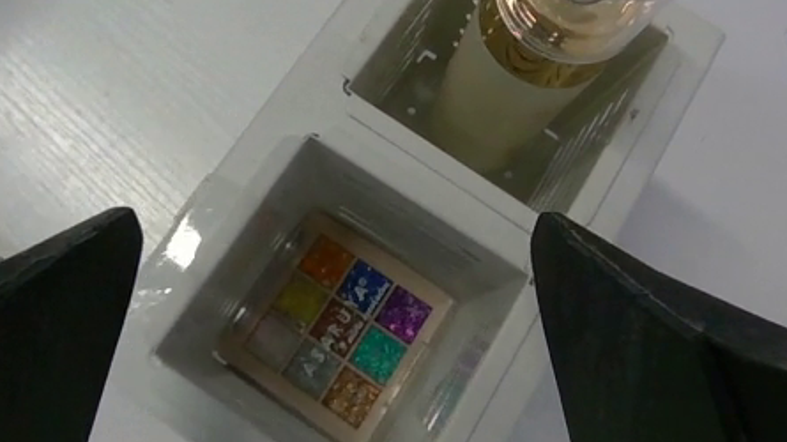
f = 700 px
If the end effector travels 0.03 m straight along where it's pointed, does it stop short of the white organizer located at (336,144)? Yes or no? Yes.
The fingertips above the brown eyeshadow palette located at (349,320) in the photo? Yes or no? Yes.
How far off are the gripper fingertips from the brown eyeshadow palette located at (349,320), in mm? 151 mm.
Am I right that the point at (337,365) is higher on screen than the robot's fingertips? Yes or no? No.
